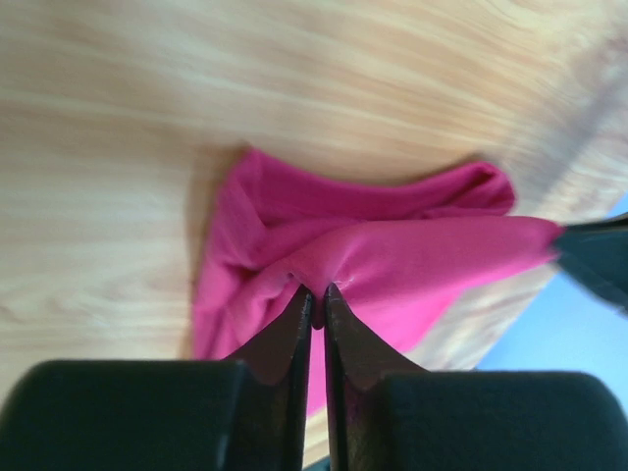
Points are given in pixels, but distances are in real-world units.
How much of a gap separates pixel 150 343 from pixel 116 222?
0.08m

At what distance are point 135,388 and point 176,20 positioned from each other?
0.376 ft

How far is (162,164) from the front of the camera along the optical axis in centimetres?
13.7

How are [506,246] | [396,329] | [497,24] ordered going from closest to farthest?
[497,24] < [506,246] < [396,329]

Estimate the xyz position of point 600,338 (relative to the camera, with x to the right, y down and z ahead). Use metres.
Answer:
(0.467, 0.167, 0.632)

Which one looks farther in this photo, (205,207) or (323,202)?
(323,202)

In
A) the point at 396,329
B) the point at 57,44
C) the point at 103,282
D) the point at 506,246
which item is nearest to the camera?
the point at 57,44

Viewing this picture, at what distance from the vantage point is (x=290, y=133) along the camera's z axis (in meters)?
0.16

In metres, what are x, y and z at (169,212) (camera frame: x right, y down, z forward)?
(-0.060, -0.010, 0.151)

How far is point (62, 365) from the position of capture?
3.4 centimetres

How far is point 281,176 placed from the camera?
0.17m

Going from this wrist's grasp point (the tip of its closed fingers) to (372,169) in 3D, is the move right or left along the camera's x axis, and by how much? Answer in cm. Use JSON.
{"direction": "right", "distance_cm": 2.9}

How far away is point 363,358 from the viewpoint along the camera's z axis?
0.08 metres

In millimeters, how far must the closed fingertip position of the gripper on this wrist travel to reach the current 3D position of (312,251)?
27

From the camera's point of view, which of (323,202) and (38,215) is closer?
(38,215)

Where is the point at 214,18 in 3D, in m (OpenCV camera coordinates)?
(-0.033, -0.068, 0.117)

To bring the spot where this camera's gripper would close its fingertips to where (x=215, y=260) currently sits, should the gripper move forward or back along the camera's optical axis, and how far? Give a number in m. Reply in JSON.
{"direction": "forward", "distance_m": 0.025}

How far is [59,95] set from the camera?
0.354ft

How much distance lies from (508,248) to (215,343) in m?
0.18

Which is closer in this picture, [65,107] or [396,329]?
[65,107]

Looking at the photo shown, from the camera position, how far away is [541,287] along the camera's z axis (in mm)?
628

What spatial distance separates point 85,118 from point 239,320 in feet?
0.36

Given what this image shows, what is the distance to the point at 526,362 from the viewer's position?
726mm

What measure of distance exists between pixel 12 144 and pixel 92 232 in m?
0.04

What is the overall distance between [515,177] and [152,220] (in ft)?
0.91

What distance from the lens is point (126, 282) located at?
0.16m

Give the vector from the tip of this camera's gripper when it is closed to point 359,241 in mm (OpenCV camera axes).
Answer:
(20, -19, 36)
